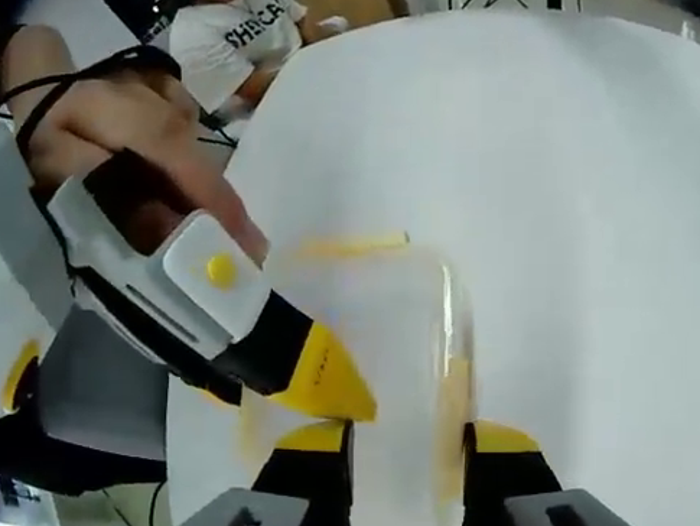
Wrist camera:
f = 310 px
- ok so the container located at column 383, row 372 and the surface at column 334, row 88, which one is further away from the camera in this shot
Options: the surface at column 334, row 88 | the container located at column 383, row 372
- the surface at column 334, row 88
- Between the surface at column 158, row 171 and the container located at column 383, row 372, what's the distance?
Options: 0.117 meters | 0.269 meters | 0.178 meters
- 0.178 meters
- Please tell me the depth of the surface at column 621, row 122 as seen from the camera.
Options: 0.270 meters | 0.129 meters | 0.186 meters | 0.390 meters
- 0.186 meters
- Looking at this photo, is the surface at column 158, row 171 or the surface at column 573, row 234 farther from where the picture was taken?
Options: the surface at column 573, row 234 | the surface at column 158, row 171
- the surface at column 573, row 234
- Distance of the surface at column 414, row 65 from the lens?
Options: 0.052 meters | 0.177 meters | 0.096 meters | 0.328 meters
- 0.328 meters
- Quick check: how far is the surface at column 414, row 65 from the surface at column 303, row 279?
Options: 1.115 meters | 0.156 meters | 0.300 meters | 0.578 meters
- 0.300 meters
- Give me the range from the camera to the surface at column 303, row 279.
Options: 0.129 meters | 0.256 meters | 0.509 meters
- 0.256 meters
